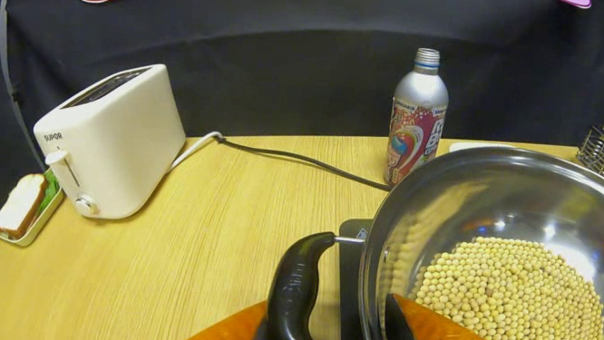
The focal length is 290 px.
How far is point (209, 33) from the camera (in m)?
0.431
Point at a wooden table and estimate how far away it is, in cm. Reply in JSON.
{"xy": [145, 276], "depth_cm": 22.0}
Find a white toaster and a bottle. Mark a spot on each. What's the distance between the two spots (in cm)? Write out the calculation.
White toaster: at (112, 140), depth ≈ 23.7 cm
Bottle: at (417, 118), depth ≈ 28.2 cm
Difference across the image ≈ 32.3 cm
Depth difference = 28.2 − 23.7 = 4.5 cm
Distance = √(difference across the image² + depth difference²) = √(32.3² + 4.5²) = 32.6 cm
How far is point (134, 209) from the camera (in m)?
0.283
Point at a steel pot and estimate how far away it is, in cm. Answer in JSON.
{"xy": [561, 212], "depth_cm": 21.5}
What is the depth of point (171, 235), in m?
0.270
